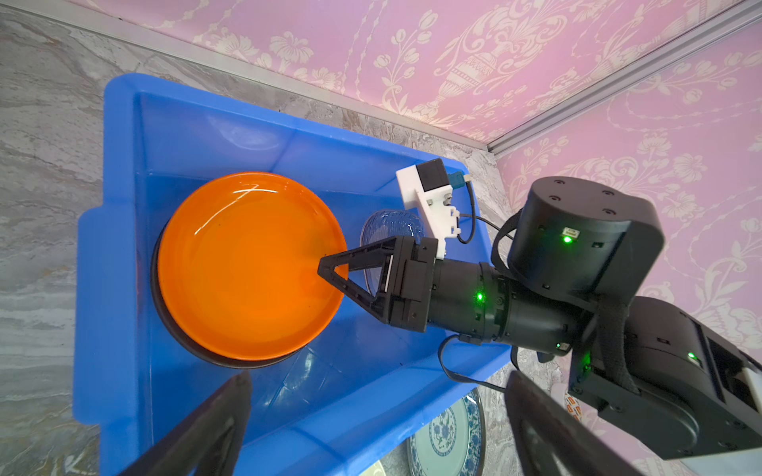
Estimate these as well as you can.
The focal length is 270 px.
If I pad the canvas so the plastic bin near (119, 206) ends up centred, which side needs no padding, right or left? Right.
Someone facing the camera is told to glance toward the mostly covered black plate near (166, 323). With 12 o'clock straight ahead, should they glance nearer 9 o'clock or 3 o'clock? 3 o'clock.
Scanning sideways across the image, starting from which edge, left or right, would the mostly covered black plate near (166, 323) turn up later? Right.
